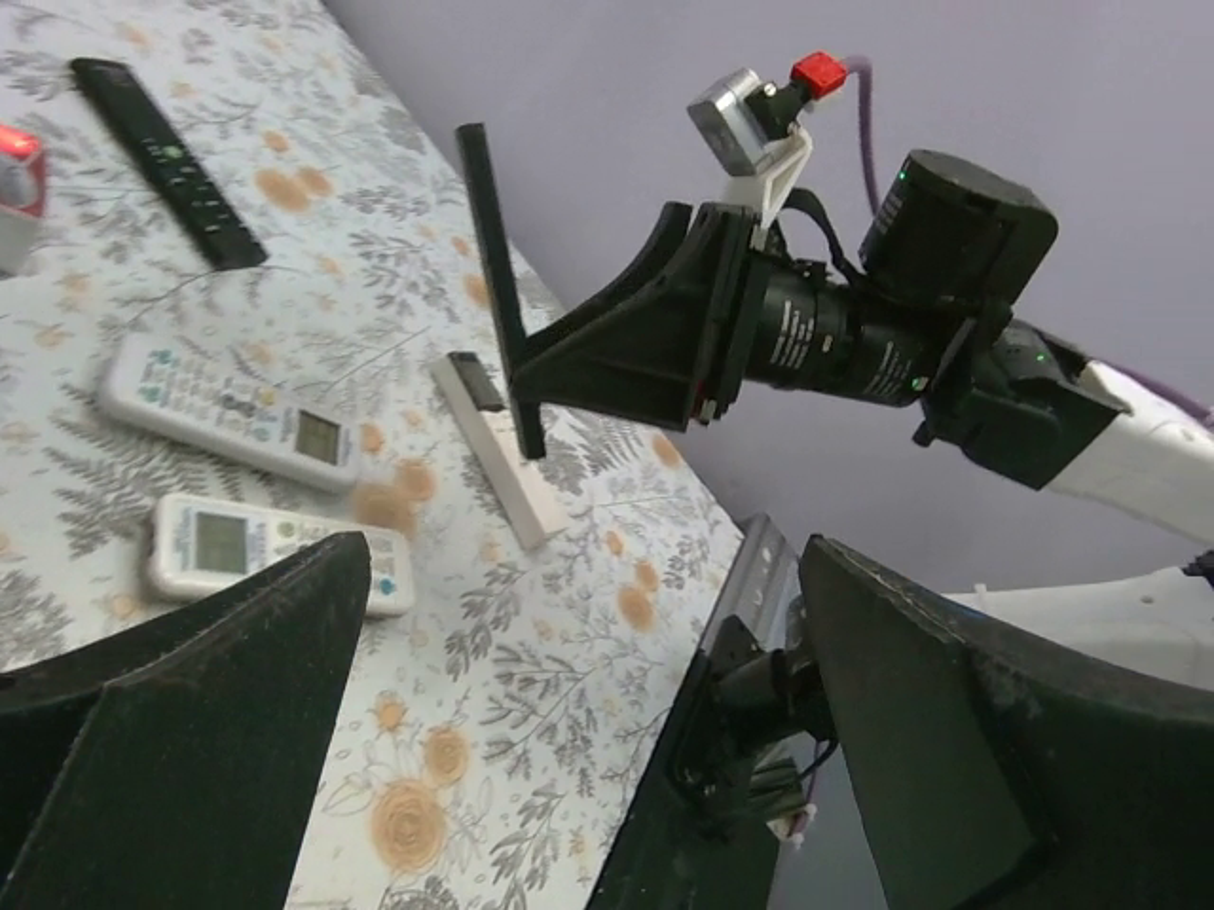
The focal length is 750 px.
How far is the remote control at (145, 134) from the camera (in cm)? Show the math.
True span ~ 15.5 cm
Opposite edges: (89, 59), (245, 267)
Span in the image = sqrt((245 - 89)**2 + (267 - 59)**2) = 260 px
Depth = focal length * true span / span in the image = 750 * 15.5 / 260 = 44.7 cm
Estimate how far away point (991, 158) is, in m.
0.617
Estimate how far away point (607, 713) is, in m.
0.493
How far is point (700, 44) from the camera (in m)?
0.667
